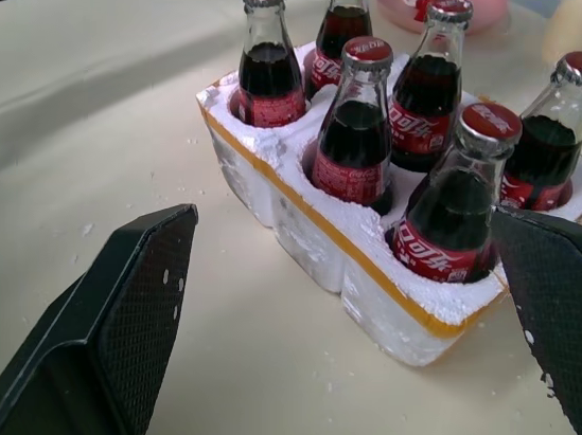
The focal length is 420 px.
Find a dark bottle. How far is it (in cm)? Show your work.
Pixel: (427, 89)
Opposite edges: (398, 78), (460, 88)
Span in pixels = sqrt((460 - 398)^2 + (88 - 78)^2) = 63 px
Real span: about 4.2 cm
Depth = focal length * real span / span in pixels = 420 * 4.2 / 63 = 28.0 cm
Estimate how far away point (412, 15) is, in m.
0.581
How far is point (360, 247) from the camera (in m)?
0.234
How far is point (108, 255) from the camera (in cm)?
7.0
